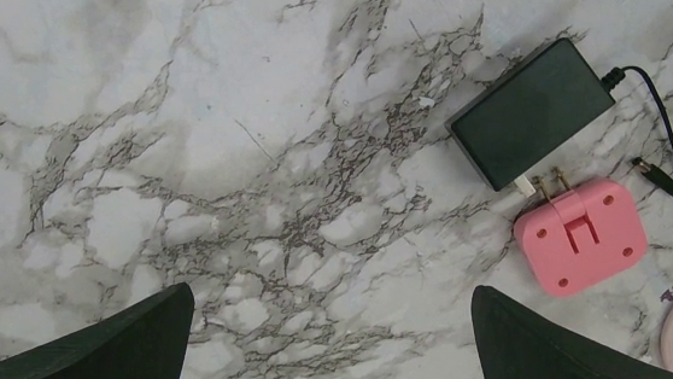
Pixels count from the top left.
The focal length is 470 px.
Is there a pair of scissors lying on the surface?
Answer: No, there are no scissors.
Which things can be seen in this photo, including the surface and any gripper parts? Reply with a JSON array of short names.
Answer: ["black power adapter", "black cable", "pink plug with two metal prongs", "partly visible pale pinkish object with a curved edge", "marble-patterned surface", "dark gripper fingers"]
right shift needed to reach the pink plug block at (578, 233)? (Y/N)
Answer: Y.
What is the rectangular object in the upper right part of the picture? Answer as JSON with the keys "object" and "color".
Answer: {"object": "power adapter", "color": "black"}
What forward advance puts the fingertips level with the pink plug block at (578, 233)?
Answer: Roughly 9.1cm.
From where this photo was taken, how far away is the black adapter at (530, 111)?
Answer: Estimated at 23.9cm.
